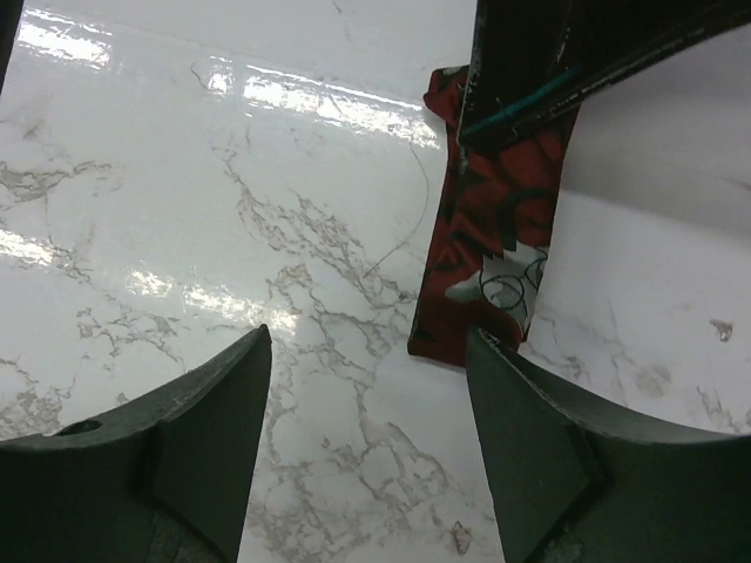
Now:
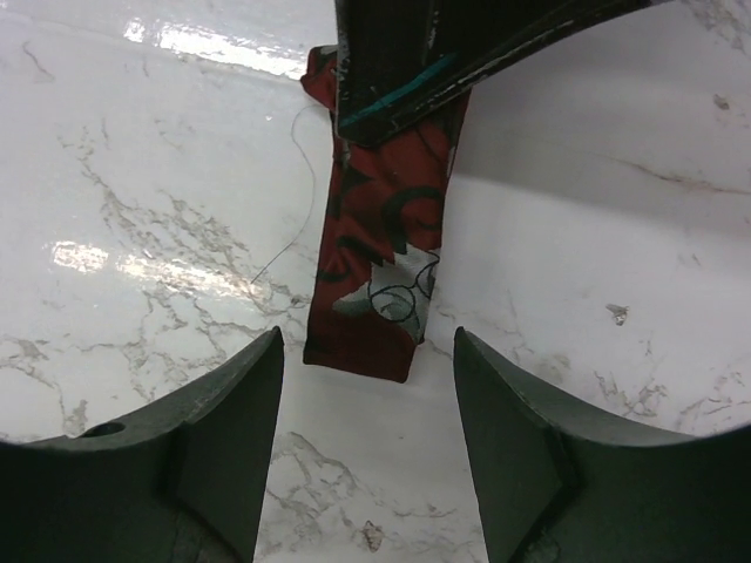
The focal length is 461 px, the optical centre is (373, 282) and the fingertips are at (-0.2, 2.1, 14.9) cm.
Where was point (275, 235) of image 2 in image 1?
[388, 234]
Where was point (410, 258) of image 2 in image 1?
[519, 254]
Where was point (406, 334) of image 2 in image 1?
[514, 322]
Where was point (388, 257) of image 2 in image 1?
[498, 253]
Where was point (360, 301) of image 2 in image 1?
[471, 289]
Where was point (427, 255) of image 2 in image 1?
[536, 251]
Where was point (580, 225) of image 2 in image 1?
[683, 241]
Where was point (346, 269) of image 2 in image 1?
[458, 260]
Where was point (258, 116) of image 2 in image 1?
[381, 129]
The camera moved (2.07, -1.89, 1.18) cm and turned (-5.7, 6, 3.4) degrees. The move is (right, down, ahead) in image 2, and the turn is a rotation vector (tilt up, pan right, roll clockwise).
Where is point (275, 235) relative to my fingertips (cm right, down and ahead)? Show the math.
Match in image 1: (388, 234)
Lens distortion: small
Corrected for the turn = (388, 234) rotated by (5.7, -6, -3.4) degrees = (335, 187)
Disparity in x = 335 - 275 = 60 px
Pixels from centre = 335 - 373 = -38 px
Depth = (focal length · move right - pixels from centre · move ahead) / disparity = (461 · 2.07 - (-38) · 1.18) / 60 = (954.27 - (-44.84)) / 60 = 999.11 / 60 = 16.7 cm
Right of the camera = (x - centre x) · depth / focal length = (275 - 373) · 16.7 / 461 = -3.6 cm
Down from the camera = (y - centre y) · depth / focal length = (235 - 282) · 16.7 / 461 = -1.7 cm
Offset = (right, down, depth) - fingertips = (-3.6, -1.7, 16.7) - (-0.2, 2.1, 14.9) = (-3.4, -3.8, 1.8) cm
Between the fingers? no
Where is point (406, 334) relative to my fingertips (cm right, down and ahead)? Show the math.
Match in image 1: (514, 322)
Lens distortion: small
Corrected for the turn = (514, 322) rotated by (5.7, -6, -3.4) degrees = (463, 269)
Disparity in y = 269 - 334 = -65 px
Pixels from centre = 269 - 282 = -13 px
Depth = (focal length · move down - pixels from centre · move ahead) / disparity = (461 · (-1.89) - (-13) · 1.18) / (-65) = (-871.29 - (-15.34)) / (-65) = -855.95 / (-65) = 13.2 cm
Right of the camera = (x - centre x) · depth / focal length = (406 - 373) · 13.2 / 461 = 0.9 cm
Down from the camera = (y - centre y) · depth / focal length = (334 - 282) · 13.2 / 461 = 1.5 cm
Offset = (right, down, depth) - fingertips = (0.9, 1.5, 13.2) - (-0.2, 2.1, 14.9) = (1.1, -0.6, -1.7) cm
Between the fingers? maybe
